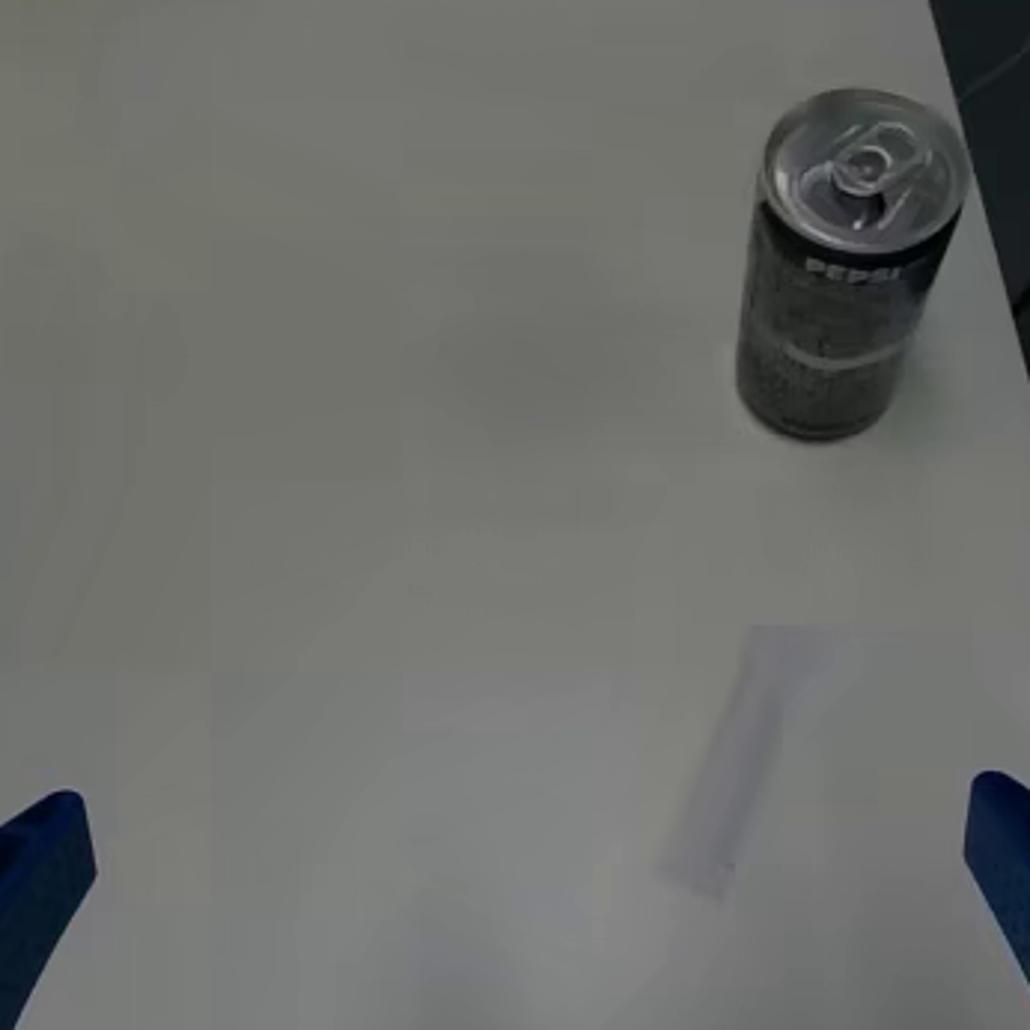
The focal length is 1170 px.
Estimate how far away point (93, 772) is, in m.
0.346
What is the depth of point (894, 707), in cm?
33.4
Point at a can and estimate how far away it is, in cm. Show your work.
Position in the image: (849, 221)
Edge pixels: (751, 236), (927, 291)
Size in pixels = √((927 - 751)² + (291 - 236)²) = 184 px
True size ≈ 4.8 cm
Depth = focal length · true size / size in pixels = 1170 · 4.8 / 184 = 30.5 cm
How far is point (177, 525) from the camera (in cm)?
38.0
